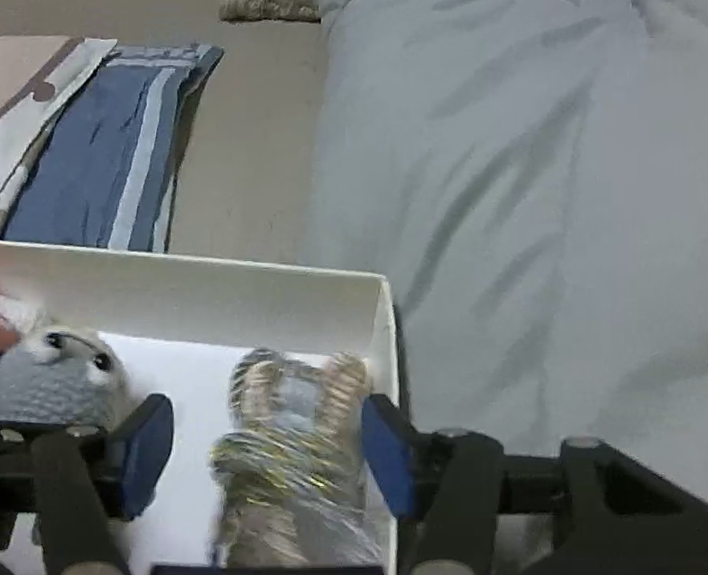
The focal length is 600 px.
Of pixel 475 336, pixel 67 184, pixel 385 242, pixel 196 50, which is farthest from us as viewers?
pixel 196 50

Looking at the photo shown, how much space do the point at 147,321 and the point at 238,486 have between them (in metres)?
0.093

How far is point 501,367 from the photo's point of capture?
0.605 ft

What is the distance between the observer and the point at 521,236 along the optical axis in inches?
8.04

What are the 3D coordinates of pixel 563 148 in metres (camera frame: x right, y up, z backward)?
(0.082, 0.052, -0.217)

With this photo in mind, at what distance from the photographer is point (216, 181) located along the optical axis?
14.35 inches

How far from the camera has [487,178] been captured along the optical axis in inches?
8.91

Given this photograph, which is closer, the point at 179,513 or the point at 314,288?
the point at 179,513

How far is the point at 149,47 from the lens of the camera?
1.533 feet

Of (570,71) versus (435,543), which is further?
(570,71)

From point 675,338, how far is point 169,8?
1.865ft

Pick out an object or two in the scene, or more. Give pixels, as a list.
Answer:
- coiled gold-and-silver twisted cord [292, 449]

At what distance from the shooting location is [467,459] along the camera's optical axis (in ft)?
0.295

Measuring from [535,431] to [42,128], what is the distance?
0.341 meters

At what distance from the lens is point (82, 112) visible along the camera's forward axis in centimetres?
36.2

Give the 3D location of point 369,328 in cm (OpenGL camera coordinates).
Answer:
(0.6, -1.6, -23.8)

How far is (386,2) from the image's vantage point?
339mm

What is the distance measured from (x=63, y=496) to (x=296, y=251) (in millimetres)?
268
